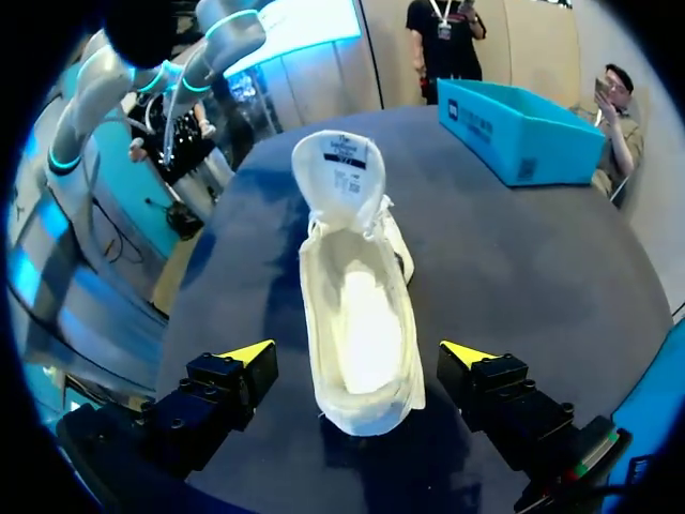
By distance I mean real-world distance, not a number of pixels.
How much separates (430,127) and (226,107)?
2.057 metres

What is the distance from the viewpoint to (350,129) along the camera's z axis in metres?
0.611

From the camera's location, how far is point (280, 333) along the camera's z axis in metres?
0.249

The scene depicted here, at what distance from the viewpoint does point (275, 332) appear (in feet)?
0.822

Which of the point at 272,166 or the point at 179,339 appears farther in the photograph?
the point at 272,166

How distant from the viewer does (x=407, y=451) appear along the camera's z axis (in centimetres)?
15.0

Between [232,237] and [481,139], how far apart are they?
1.748 ft

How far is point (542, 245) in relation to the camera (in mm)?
243

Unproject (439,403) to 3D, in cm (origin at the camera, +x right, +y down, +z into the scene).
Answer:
(7.7, 13.1, 17.3)

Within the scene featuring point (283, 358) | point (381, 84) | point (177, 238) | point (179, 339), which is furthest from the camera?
point (177, 238)

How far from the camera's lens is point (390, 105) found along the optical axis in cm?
152.4

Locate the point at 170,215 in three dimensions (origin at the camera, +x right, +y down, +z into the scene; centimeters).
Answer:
(-192.9, -49.1, 169.4)

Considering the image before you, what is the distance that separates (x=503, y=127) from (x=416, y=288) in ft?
1.046

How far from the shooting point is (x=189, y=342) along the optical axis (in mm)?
261

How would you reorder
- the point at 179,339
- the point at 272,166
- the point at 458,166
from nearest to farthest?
the point at 179,339 < the point at 458,166 < the point at 272,166

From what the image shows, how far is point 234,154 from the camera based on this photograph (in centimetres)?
188.2

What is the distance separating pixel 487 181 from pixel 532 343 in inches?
11.50

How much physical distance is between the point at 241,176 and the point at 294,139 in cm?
22.1

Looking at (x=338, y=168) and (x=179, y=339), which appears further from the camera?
(x=179, y=339)

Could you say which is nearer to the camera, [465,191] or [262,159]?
[465,191]

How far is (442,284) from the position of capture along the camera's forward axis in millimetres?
248

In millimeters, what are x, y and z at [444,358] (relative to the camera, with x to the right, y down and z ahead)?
(43, 47, 98)

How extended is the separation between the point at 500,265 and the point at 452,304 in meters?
0.089
